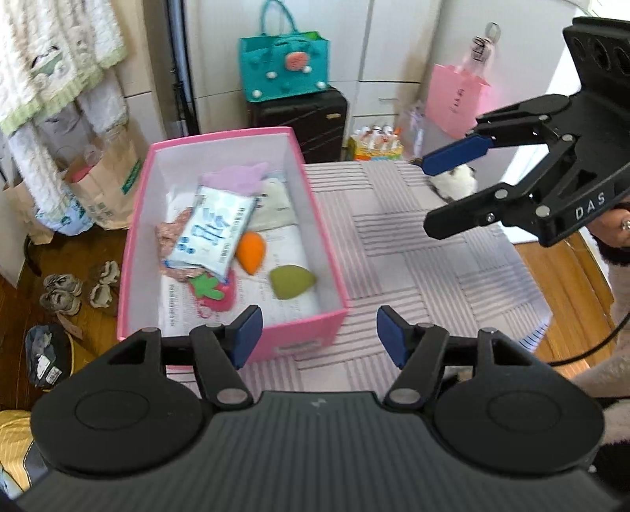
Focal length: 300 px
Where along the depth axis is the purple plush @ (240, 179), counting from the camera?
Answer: Close to 383 mm.
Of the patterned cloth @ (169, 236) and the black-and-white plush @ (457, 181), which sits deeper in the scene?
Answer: The black-and-white plush, by depth.
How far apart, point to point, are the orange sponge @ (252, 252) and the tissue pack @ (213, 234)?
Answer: About 52 mm apart.
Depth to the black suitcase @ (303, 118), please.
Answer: It's 921 mm away.
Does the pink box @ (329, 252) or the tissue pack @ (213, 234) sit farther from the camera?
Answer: It would be the tissue pack.
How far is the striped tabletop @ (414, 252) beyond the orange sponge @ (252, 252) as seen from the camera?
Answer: Around 63 mm, I think.
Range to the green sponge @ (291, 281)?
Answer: Looks like 328 mm.
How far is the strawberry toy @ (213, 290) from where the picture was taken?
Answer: I'd say 303 mm.
